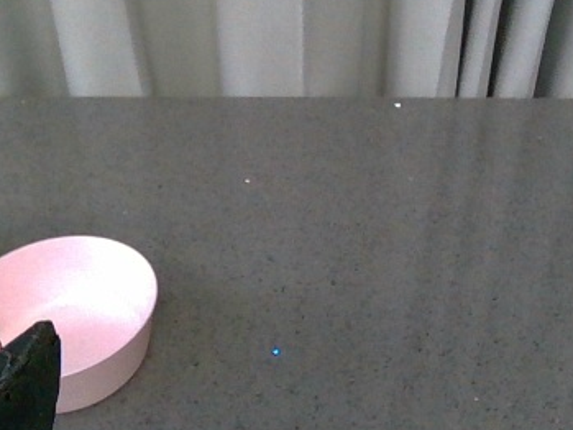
Question: I want to know how far the bowl at pixel column 64, row 309 is from the camera. Answer in cm. Number only.
Answer: 43.2

Question: How far off is the surface at column 490, row 184 from whoever took this picture, in cm? Number only.
Answer: 57.1

Question: How far would I have to move to get from the bowl at pixel column 64, row 309 to the surface at column 532, row 307 in a straight line, in cm? Number only.
Answer: 31.2

Question: Which object lies further away from the lens, the surface at column 388, row 215 or the surface at column 532, row 307?
Answer: surface at column 388, row 215

Question: What's the front-to-back distance from the surface at column 273, row 161 to the surface at column 33, row 107, relative to the camera, in cm? Number only.
Answer: 9.5

Question: Would you say the surface at column 28, row 17 is behind the surface at column 534, row 232, depth-wise, from the camera's view? Yes or no?
Answer: yes

